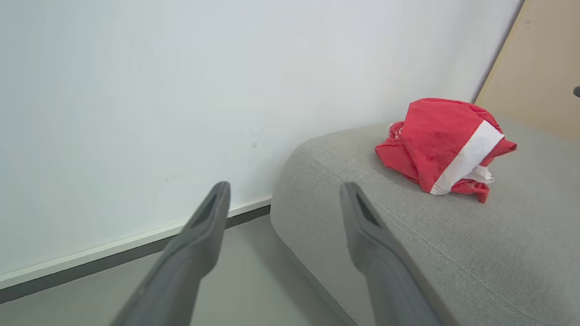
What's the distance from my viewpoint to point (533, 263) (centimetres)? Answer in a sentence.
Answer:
The depth is 36 cm.
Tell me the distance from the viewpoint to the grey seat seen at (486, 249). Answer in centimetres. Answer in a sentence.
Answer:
The grey seat seen at (486, 249) sits about 38 cm away.
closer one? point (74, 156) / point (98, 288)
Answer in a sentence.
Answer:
Point (74, 156) is the nearer one.
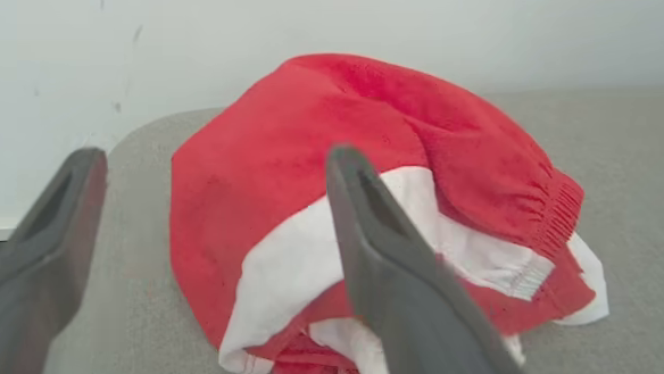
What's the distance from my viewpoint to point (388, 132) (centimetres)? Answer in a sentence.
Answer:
The depth is 25 cm.
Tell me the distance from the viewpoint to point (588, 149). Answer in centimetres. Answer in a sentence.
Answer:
Point (588, 149) sits about 45 cm away.
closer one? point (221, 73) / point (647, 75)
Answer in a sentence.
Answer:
Point (221, 73) is the nearer one.
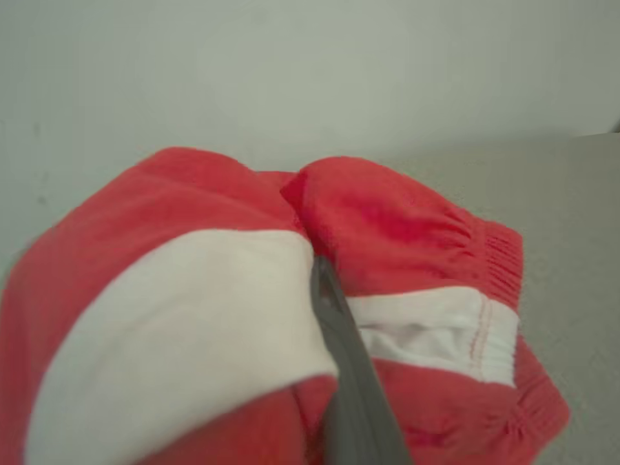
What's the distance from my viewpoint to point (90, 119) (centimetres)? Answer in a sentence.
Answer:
The depth is 33 cm.
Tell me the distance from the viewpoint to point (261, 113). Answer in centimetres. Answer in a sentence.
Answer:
Point (261, 113) sits about 38 cm away.
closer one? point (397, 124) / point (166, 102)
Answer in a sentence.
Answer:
Point (166, 102) is the nearer one.
